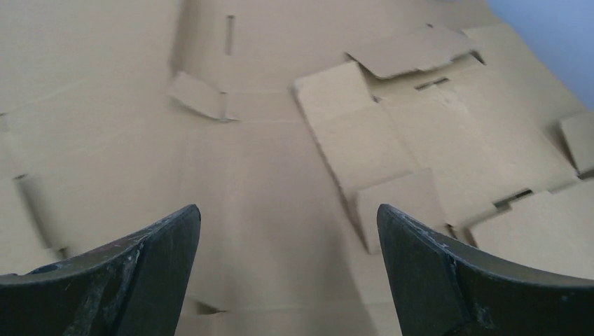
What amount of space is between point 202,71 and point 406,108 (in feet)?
0.541

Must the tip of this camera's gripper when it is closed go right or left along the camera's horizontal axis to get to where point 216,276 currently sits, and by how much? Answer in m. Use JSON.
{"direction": "left", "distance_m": 0.042}

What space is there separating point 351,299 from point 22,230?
7.74 inches

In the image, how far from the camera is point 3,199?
0.602 feet

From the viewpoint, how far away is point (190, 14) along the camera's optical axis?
0.278 m

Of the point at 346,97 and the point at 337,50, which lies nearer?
the point at 346,97

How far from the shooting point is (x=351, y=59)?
26.9 cm

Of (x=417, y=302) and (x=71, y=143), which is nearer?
(x=417, y=302)

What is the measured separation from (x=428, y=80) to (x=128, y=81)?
24.4 cm

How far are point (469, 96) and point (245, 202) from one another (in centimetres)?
19.5

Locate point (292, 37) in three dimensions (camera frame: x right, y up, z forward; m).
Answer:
(-0.005, 0.121, 0.275)

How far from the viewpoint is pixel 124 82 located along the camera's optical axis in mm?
240

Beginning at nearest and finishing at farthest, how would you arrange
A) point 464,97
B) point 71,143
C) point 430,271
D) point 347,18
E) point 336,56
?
point 430,271 < point 71,143 < point 464,97 < point 336,56 < point 347,18

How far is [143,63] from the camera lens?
251mm

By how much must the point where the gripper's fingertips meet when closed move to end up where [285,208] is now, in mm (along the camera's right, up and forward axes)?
(-4, -4, 49)

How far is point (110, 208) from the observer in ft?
0.632

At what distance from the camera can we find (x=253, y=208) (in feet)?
0.639

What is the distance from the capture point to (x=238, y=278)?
173 mm

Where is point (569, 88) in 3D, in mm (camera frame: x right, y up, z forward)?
(244, 73, 269)

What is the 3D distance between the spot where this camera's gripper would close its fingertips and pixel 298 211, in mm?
49

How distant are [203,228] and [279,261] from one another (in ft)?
0.165

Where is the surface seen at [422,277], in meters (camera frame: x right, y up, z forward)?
(0.041, -0.036, 0.099)

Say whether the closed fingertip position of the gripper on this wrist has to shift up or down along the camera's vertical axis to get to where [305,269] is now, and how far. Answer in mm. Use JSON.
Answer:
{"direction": "down", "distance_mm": 39}

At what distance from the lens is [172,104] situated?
0.771 feet

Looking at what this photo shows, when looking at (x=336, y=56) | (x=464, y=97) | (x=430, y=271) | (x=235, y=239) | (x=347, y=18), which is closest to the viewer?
(x=430, y=271)

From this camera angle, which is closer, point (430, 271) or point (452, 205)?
point (430, 271)

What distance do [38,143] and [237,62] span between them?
0.513 feet
